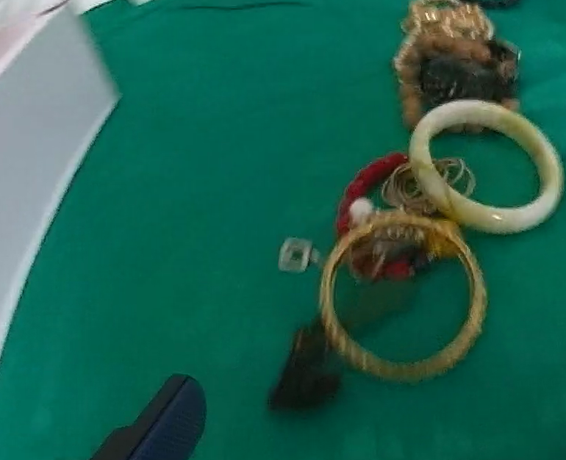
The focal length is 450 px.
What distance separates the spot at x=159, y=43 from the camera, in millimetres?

405

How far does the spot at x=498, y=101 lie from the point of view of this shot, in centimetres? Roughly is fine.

24

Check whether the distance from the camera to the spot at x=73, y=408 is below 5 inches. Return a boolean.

False

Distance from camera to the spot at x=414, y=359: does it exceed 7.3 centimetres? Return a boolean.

True

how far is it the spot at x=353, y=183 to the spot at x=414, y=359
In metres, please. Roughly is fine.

0.10

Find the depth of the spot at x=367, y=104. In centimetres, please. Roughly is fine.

28

